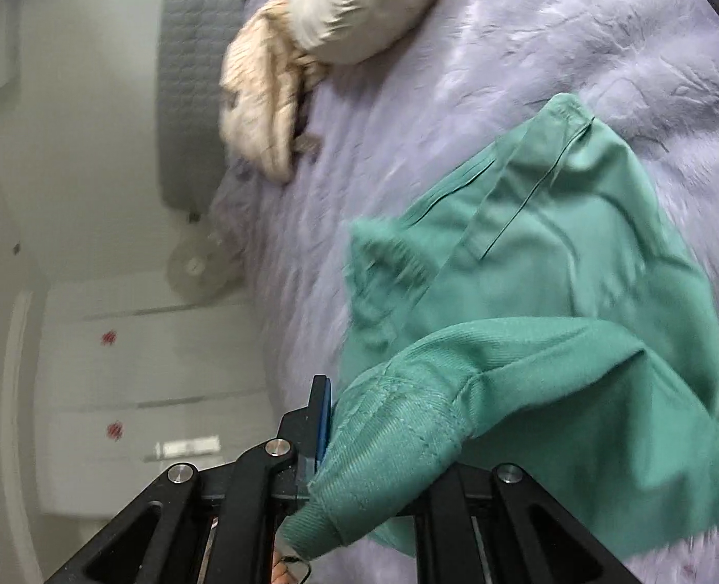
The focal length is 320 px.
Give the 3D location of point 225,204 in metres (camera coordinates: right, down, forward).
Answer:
(-0.672, -0.448, 1.487)

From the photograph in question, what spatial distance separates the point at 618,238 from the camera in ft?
0.424

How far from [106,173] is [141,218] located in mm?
457

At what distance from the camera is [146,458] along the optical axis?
158.4cm

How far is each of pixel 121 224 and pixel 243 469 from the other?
2.431 metres

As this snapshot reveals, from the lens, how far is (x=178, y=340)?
2118mm

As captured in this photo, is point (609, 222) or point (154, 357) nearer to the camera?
point (609, 222)

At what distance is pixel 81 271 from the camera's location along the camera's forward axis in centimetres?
187.1

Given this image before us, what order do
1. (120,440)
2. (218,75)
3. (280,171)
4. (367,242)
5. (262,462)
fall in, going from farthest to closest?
(120,440), (218,75), (280,171), (367,242), (262,462)

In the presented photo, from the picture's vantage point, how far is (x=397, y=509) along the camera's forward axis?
62 mm

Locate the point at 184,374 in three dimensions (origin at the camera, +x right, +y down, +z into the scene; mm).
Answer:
(-1252, 580, 2012)

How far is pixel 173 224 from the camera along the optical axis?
6.558 feet

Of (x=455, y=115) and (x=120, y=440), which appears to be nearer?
(x=455, y=115)

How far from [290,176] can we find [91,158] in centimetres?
164.2

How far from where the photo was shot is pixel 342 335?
499 mm

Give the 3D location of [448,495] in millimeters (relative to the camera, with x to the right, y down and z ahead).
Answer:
(20, 45, 59)

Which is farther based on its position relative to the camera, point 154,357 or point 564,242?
point 154,357

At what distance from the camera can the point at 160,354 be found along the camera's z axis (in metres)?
2.008

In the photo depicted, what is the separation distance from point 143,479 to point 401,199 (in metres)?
2.300

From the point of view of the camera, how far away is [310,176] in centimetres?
59.9

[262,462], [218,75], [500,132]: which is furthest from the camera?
[218,75]

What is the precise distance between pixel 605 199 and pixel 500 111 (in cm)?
10.6

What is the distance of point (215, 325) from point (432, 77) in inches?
94.43
